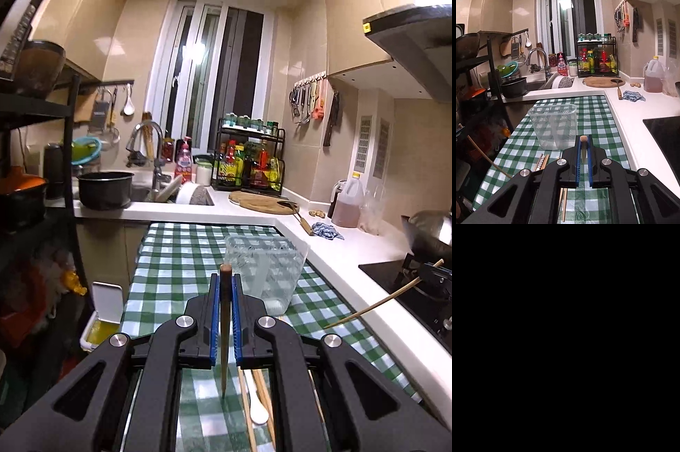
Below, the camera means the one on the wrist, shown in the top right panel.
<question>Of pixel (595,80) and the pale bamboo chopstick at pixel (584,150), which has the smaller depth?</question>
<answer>the pale bamboo chopstick at pixel (584,150)</answer>
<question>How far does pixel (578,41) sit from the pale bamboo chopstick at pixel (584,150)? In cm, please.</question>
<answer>115.2 cm</answer>
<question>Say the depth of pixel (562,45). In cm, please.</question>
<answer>126.3 cm</answer>
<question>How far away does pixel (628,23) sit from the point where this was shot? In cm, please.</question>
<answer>59.2 cm</answer>
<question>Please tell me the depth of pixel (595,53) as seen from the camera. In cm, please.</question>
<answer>108.4 cm</answer>
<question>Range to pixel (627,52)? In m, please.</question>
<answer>0.769 m</answer>
